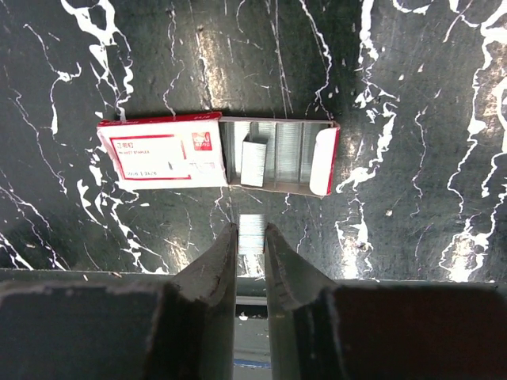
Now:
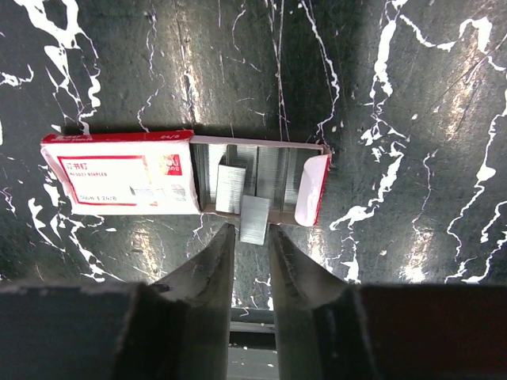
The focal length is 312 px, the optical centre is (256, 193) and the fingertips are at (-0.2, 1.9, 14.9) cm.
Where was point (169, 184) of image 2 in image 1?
[201, 159]
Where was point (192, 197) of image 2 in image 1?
[221, 170]
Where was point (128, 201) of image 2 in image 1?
[166, 175]
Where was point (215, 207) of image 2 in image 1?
[240, 180]
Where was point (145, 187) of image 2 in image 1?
[181, 162]
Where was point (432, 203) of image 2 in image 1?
[429, 159]
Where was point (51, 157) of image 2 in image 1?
[104, 139]
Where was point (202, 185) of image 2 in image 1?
[228, 160]
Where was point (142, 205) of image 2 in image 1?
[177, 179]
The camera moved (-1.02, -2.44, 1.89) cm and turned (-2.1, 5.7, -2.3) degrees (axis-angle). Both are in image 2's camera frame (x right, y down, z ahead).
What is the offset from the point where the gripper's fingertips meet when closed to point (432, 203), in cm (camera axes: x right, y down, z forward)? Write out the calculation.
Same point in image 1: (429, 159)
Lens distortion: small
Corrected for the turn = (429, 159) rotated by (2.1, -5.7, 2.3) degrees = (392, 155)
Shift in y = 155 - 203 = -48 px
Pixels from centre = 155 - 193 = -38 px
Depth = (focal length · move down - pixels from centre · move ahead) / shift = (312 · (-2.44) - (-38) · 1.89) / (-48) = (-761.28 - (-71.82)) / (-48) = -689.46 / (-48) = 14.4 cm
Right of the camera = (x - centre x) · depth / focal length = (432 - 256) · 14.4 / 312 = 8.1 cm
Down from the camera = (y - centre y) · depth / focal length = (203 - 193) · 14.4 / 312 = 0.5 cm
Offset = (right, down, depth) - fingertips = (8.1, 0.5, 14.4) - (-0.2, 1.9, 14.9) = (8.3, -1.4, -0.5) cm
Would closing now pinch that exact spot? no
